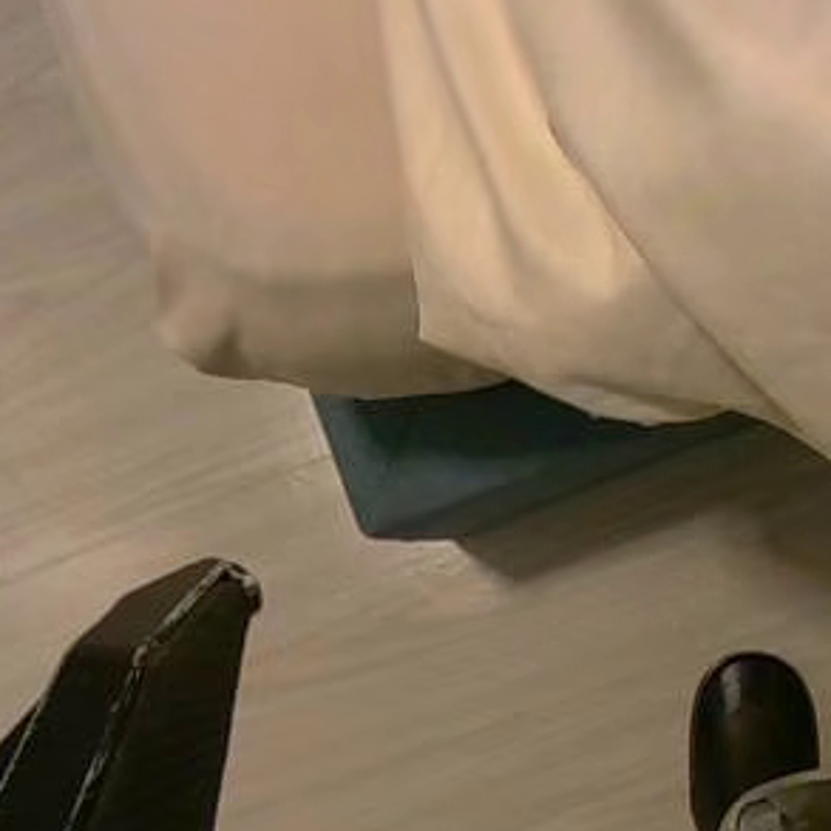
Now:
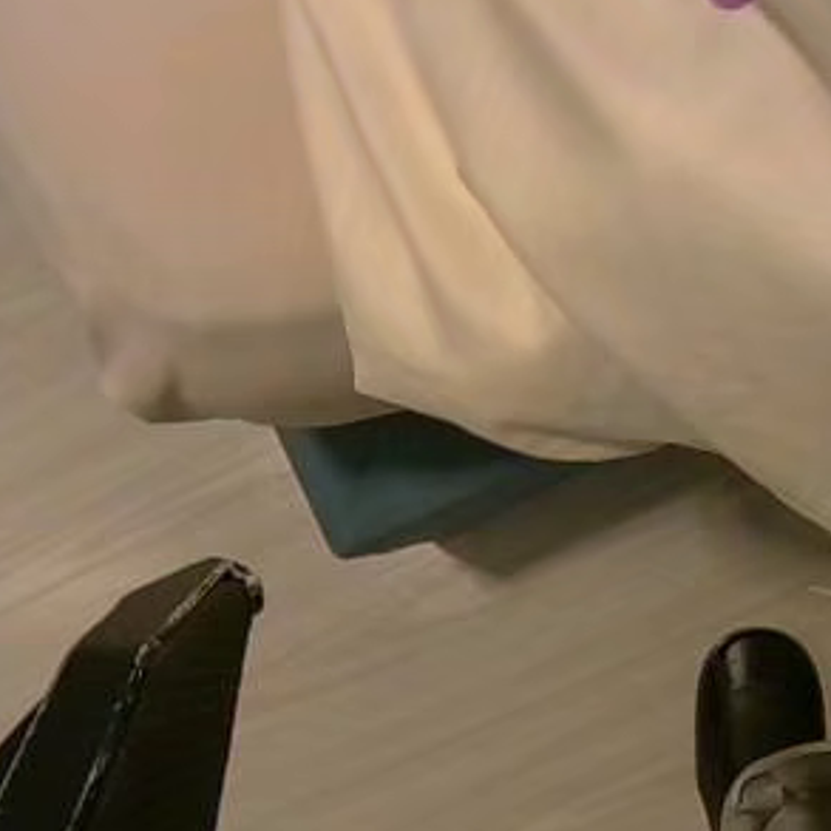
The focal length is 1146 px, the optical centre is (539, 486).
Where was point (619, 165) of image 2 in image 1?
[712, 108]
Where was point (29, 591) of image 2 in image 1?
[52, 556]
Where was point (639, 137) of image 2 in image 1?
[735, 80]
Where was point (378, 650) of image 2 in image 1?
[392, 643]
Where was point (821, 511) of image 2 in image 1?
out of view
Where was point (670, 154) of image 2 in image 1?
[765, 97]
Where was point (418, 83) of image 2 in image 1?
[512, 38]
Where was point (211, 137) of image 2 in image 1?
[295, 93]
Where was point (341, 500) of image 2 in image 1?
[374, 480]
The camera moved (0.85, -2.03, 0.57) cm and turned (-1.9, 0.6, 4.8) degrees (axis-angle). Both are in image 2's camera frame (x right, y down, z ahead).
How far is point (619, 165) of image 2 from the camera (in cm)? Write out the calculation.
Same point in image 1: (712, 108)
Lens distortion: small
With the camera's turn undone = (712, 108) rotated by (1.9, -0.6, -4.8) degrees = (668, 53)
Shift in y = 53 - 165 = -112 px
Pixels from centre = 53 - 486 = -433 px
Depth = (focal length × move down - pixels from centre × move ahead) / shift = (1146 × (-2.03) - (-433) × 0.57) / (-112) = (-2326.38 - (-246.81)) / (-112) = -2079.57 / (-112) = 18.6 cm
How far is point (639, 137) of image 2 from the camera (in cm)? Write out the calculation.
Same point in image 1: (735, 80)
Lens distortion: small
With the camera's turn undone = (735, 80) rotated by (1.9, -0.6, -4.8) degrees = (688, 23)
Shift in y = 23 - 137 = -114 px
Pixels from centre = 23 - 486 = -463 px
Depth = (focal length × move down - pixels from centre × move ahead) / shift = (1146 × (-2.03) - (-463) × 0.57) / (-114) = (-2326.38 - (-263.91)) / (-114) = -2062.47 / (-114) = 18.1 cm
